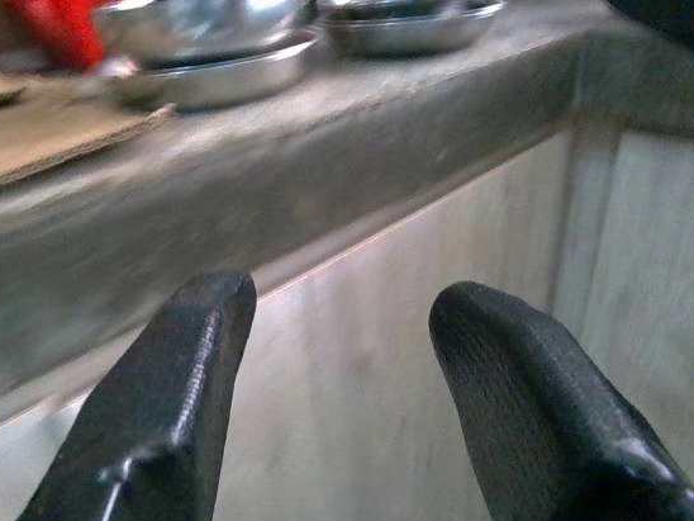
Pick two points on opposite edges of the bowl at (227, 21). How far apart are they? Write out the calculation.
Physical size: about 13.9 cm
Opposite edges: (100, 38), (311, 10)
Apparent size = sqrt((311 - 100)^2 + (38 - 10)^2) = 213 px
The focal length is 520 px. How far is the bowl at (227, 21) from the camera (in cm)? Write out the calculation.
Distance from the camera = focal length * physical size / apparent size = 520 * 13.9 / 213 = 33.9 cm
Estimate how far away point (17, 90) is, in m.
0.395
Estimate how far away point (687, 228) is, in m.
0.458
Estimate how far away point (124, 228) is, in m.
0.238
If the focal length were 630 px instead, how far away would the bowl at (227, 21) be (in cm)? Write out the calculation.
Distance from the camera = focal length * physical size / apparent size = 630 * 13.9 / 213 = 41.1 cm
